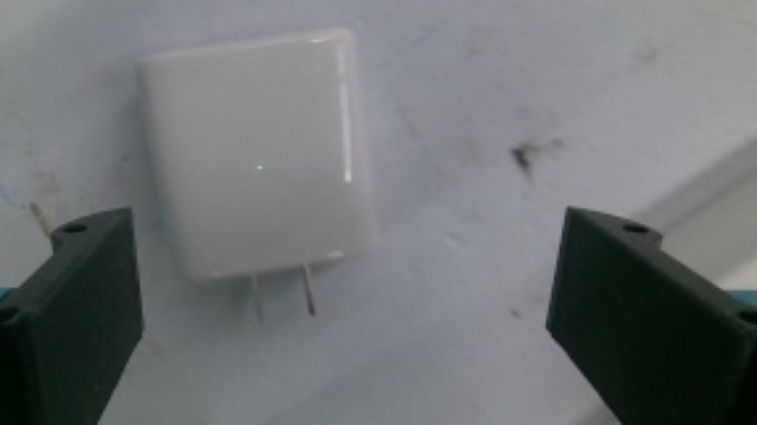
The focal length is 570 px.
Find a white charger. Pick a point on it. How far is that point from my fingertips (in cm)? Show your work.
Where the fingertips would meet: at (344, 275), depth ~ 11.4 cm
White charger: at (251, 101), depth ~ 12.0 cm
Forward = object depth - fingertip depth = 12.0 - 11.4 = 0.6 cm
Right of the fingertips ~ -1.9 cm
Down from the fingertips ~ -3.6 cm
Distance = sqrt(forward**2 + right**2 + down**2) = sqrt(0.6**2 + (-1.9)**2 + (-3.6)**2) = 4.1 cm
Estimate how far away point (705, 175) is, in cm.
15.2
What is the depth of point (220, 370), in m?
0.158
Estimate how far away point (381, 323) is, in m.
0.157
